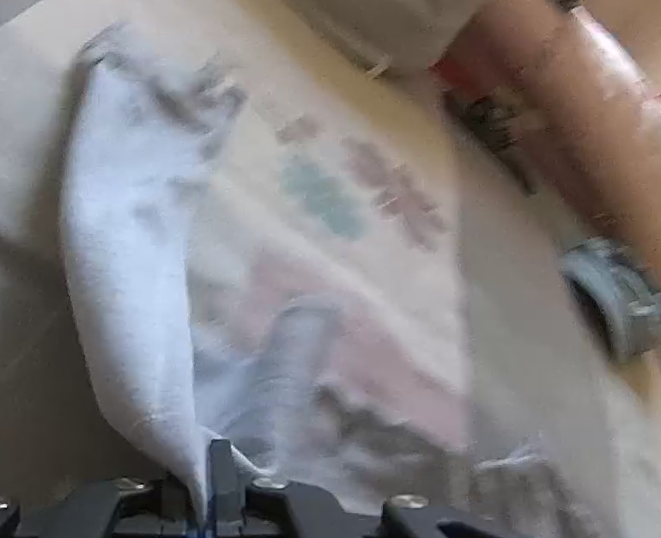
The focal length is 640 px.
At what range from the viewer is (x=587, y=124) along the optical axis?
89.8 cm

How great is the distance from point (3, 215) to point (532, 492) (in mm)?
328

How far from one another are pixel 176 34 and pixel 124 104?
0.443 ft

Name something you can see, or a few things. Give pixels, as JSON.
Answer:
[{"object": "trouser leg", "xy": [134, 273]}]

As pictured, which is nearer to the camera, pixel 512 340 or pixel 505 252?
pixel 512 340

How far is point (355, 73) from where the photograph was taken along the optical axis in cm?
60.2

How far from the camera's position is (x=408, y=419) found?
337 mm

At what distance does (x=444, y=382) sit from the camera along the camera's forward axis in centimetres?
39.1

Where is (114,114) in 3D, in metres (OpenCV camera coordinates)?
(-0.096, -0.072, 0.276)

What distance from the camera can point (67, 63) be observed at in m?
0.297

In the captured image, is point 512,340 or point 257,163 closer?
point 257,163

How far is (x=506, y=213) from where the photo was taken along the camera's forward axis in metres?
0.685

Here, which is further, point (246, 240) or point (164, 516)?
point (246, 240)

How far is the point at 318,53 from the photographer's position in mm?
567

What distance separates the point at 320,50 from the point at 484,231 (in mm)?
227

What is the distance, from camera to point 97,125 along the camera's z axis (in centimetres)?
25.9

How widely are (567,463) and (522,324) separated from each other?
0.427 ft

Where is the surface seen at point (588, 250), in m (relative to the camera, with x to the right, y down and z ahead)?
(0.343, -0.027, 0.800)
